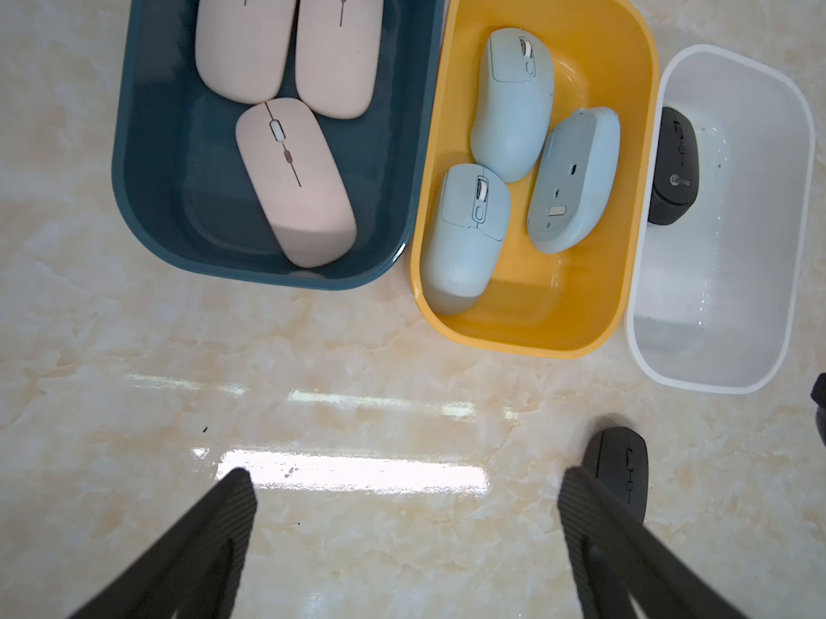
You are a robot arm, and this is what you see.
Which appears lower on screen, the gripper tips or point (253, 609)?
point (253, 609)
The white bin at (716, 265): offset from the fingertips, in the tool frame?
right 0.298 m / down 0.060 m / forward 0.265 m
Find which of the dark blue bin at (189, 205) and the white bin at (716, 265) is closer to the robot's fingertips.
dark blue bin
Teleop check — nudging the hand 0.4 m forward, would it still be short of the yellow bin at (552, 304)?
no
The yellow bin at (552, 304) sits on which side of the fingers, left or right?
right
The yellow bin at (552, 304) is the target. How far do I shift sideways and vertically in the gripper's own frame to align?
right 0.122 m / down 0.072 m
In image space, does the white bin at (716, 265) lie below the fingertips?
no
